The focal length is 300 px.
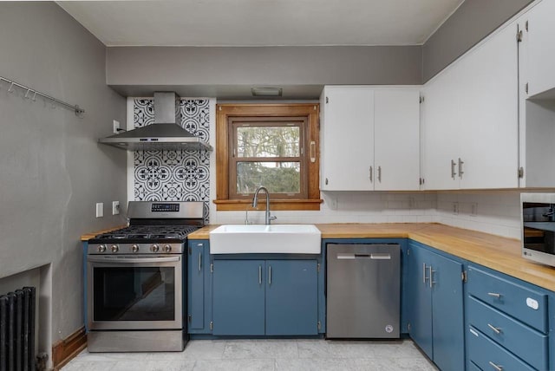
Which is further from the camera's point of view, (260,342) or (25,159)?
(260,342)

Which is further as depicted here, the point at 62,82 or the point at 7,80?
the point at 62,82

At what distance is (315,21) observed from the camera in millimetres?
2240

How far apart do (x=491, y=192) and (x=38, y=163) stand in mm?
3199

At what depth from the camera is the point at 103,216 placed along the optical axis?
102 inches

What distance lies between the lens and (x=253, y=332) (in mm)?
2332

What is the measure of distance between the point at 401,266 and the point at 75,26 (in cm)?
308

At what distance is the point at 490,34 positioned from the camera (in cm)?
177

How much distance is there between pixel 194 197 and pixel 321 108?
1532mm

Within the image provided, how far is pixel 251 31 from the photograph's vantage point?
93.7 inches

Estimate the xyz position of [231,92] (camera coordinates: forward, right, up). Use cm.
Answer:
(280, -44, 88)

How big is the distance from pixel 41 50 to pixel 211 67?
1.18 metres

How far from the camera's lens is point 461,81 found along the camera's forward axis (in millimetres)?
2059

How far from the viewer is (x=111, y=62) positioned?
8.52ft

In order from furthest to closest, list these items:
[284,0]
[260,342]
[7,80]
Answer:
1. [260,342]
2. [284,0]
3. [7,80]

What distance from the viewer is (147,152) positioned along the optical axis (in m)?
2.97

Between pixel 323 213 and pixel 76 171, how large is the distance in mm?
2147

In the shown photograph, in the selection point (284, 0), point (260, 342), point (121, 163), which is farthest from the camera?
point (121, 163)

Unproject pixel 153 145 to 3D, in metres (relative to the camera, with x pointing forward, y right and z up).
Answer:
(2.64, -1.11, 0.36)

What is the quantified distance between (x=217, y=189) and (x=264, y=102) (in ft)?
3.26

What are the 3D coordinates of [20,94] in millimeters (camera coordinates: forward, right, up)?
(1761, -1530, 544)

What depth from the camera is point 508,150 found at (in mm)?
1626
